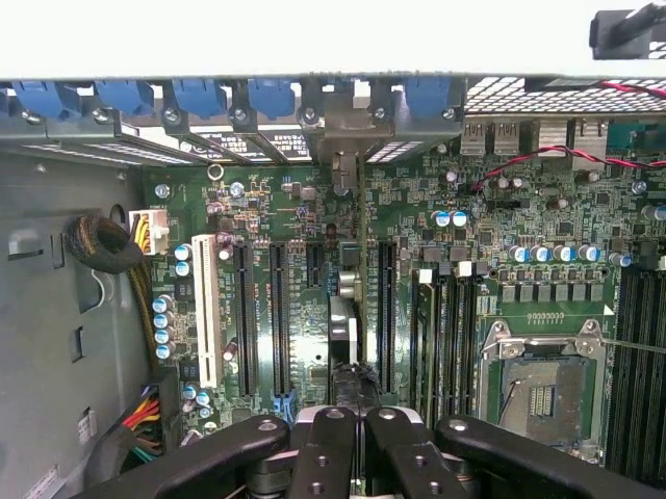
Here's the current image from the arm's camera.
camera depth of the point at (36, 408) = 6.1 in.
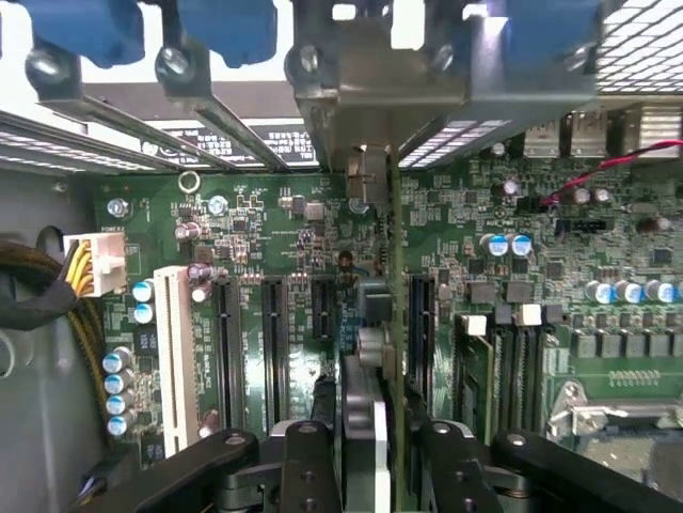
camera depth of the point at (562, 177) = 6.8 in.
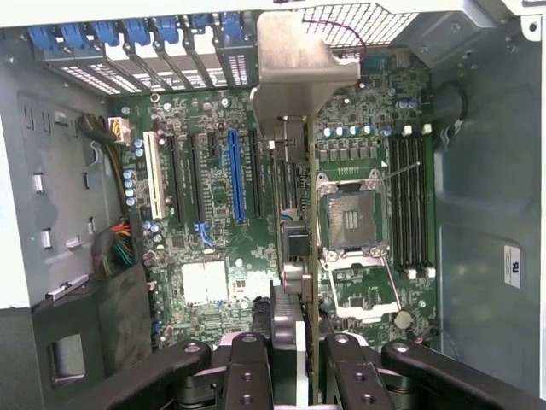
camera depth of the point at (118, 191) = 13.4 in.
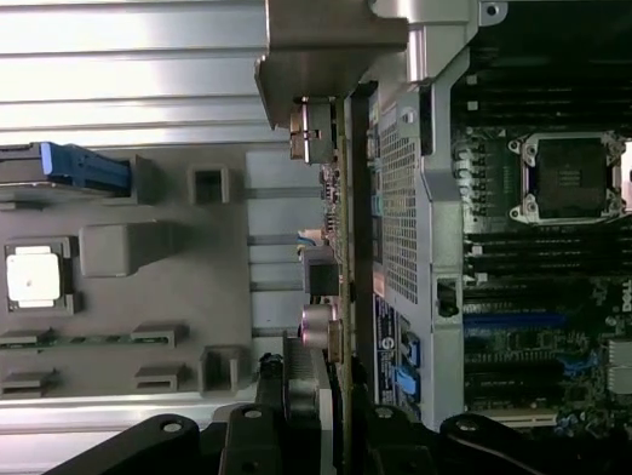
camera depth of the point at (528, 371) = 16.1 in.
